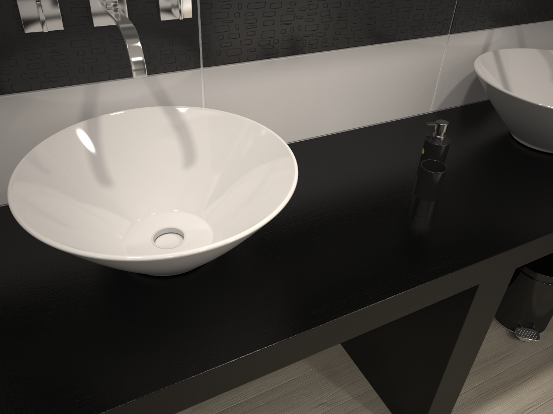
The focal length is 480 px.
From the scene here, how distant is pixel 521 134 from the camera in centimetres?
150

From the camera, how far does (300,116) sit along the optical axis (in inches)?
57.9

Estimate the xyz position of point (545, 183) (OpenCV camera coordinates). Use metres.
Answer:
(0.77, -0.02, 1.37)

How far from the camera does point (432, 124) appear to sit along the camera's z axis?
3.93 ft

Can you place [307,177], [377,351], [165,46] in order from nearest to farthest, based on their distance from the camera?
[165,46]
[307,177]
[377,351]

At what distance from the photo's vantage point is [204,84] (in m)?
1.27

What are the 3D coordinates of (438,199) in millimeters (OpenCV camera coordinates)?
(407, 21, 1204)

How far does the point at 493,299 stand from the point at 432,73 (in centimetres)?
79

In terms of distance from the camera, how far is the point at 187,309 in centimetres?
94

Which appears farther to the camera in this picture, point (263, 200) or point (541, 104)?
point (541, 104)

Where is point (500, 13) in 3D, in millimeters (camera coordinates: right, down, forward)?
(765, -609, 1635)

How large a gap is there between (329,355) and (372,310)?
97 cm

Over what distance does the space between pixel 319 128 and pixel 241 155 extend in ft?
1.55

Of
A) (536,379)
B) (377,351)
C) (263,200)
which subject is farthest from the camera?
(536,379)

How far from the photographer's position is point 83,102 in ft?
3.76

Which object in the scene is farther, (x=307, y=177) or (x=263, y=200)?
(x=307, y=177)

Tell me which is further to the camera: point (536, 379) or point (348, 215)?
point (536, 379)

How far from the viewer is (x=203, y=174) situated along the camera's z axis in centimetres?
116

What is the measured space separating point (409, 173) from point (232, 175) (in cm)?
55

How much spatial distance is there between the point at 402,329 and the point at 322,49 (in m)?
0.89

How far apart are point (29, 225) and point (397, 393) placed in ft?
4.31

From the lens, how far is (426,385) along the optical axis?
145 centimetres

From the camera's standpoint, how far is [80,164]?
1.07 meters
